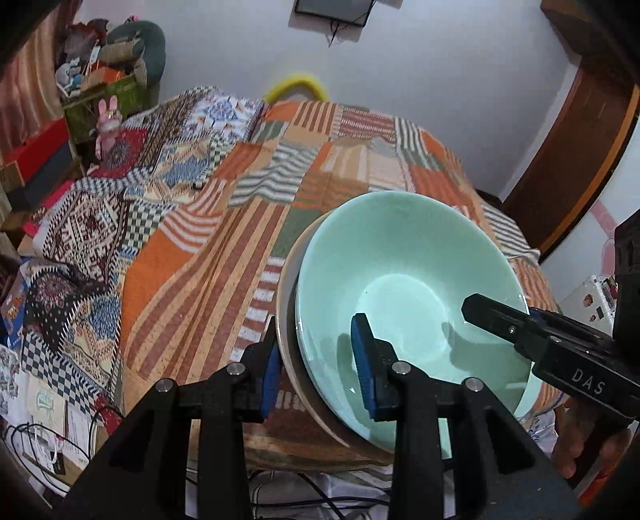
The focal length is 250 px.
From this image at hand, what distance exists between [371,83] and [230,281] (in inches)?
60.57

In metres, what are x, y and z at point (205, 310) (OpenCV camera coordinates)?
(-0.111, 0.050, 0.214)

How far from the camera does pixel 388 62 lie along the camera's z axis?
110.5 centimetres

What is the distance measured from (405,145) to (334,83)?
94.3 cm

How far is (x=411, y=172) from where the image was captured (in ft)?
1.689

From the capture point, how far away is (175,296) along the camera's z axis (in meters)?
0.238

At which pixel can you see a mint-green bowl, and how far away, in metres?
[404, 288], 0.157 metres

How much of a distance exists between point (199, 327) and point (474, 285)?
23.1cm

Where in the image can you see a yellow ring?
[295,81]

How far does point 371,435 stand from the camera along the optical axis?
7.3cm

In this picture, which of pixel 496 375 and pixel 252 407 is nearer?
pixel 252 407

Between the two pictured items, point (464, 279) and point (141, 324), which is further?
point (141, 324)

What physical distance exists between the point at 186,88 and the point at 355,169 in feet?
4.587

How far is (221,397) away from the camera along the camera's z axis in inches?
2.40

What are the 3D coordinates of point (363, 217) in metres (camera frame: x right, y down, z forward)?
(0.024, -0.023, 0.137)

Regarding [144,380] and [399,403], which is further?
[144,380]

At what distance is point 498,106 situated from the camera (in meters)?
1.263

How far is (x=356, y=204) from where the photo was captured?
0.130 metres

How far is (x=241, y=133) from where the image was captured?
0.593 meters
